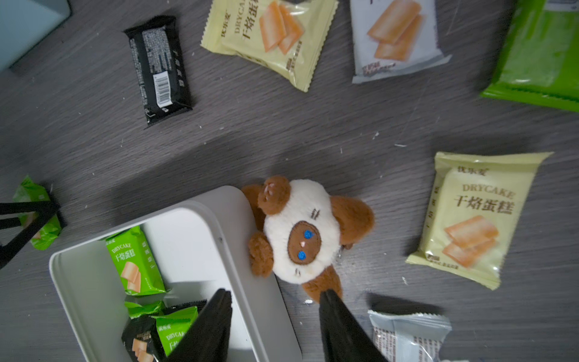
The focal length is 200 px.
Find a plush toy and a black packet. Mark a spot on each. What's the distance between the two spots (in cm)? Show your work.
Plush toy: at (310, 223), depth ≈ 13.6 cm
Black packet: at (153, 38), depth ≈ 17.1 cm
Gap in the image plane ≈ 18.8 cm
Depth gap = 17.1 − 13.6 = 3.5 cm
Distance = √(gap in the image plane² + depth gap²) = √(18.8² + 3.5²) = 19.1 cm
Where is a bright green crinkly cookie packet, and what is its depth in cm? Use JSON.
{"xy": [49, 229], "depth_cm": 24.1}
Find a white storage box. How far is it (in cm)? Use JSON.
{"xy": [200, 233], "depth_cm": 20.3}
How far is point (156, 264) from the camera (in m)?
0.215
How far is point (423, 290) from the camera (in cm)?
15.7
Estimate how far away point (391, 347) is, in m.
0.155
